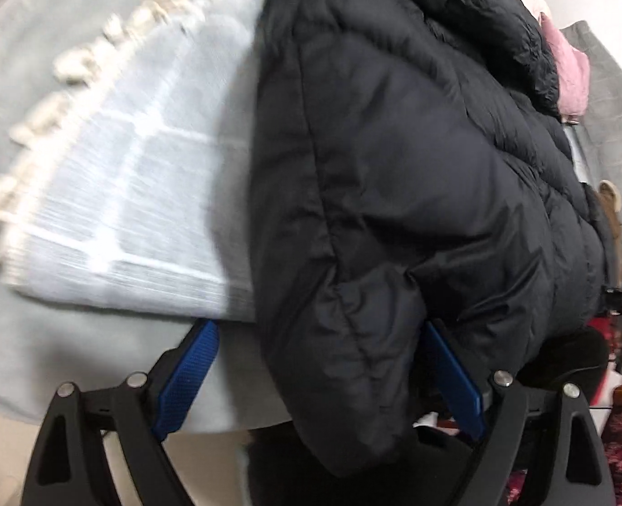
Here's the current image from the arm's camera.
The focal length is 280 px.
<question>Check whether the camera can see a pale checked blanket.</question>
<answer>yep</answer>
